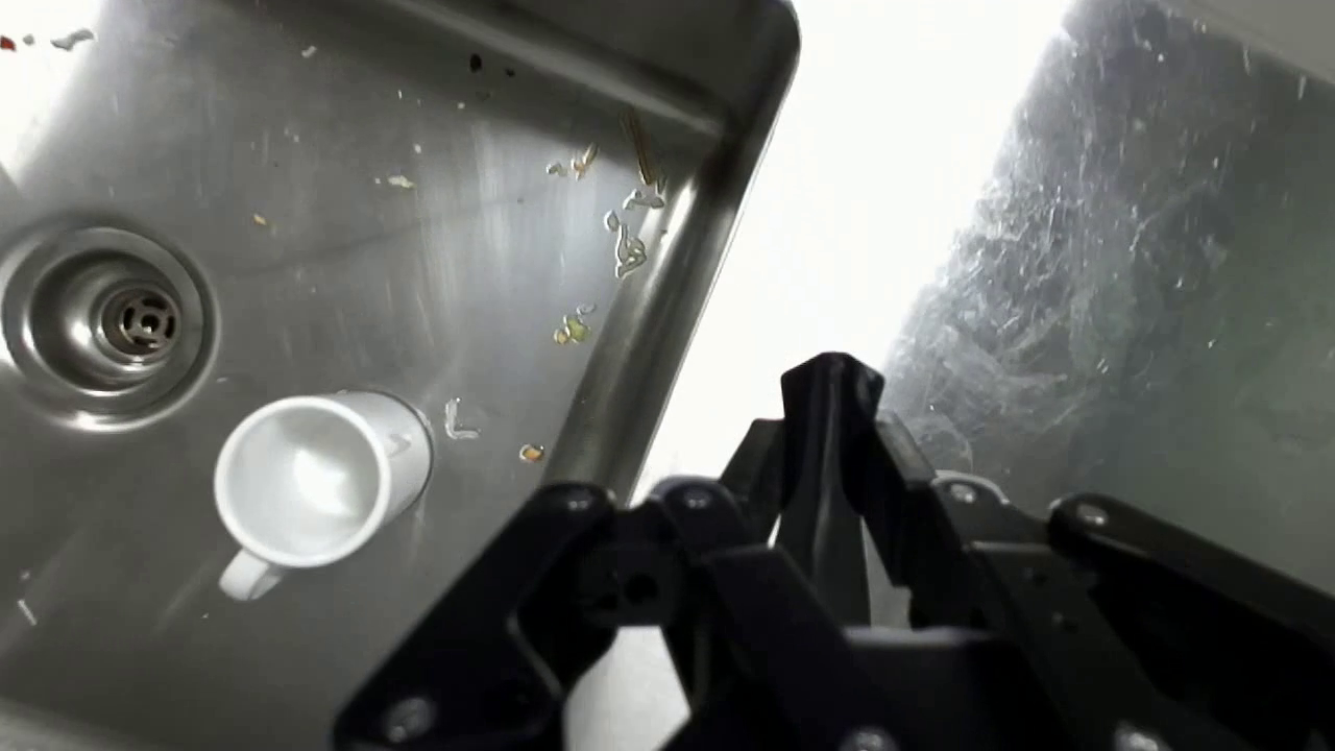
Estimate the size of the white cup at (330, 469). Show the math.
True size ≈ 12.5 cm
Edge pixels: (222, 519), (423, 427)
Apparent size = √((423 - 222)² + (519 - 427)²) = 221 px
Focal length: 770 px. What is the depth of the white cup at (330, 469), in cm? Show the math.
Distance = focal length × true size / apparent size = 770 × 12.5 / 221 = 43.6 cm
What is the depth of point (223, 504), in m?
0.37
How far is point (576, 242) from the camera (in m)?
0.49
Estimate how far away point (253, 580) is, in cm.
38.5
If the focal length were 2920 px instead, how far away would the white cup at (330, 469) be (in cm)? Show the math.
Distance = focal length × true size / apparent size = 2920 × 12.5 / 221 = 165.2 cm
